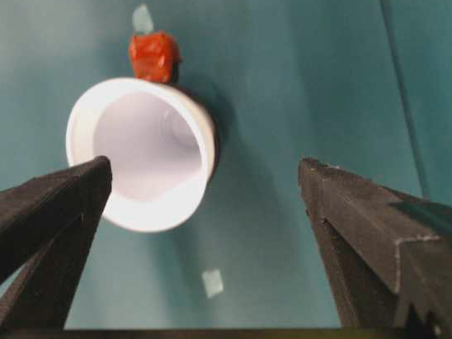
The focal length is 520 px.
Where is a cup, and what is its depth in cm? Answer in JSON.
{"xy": [154, 132], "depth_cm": 32.3}
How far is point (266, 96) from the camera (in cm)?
34.0
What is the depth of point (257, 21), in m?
0.333
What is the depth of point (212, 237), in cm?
35.5
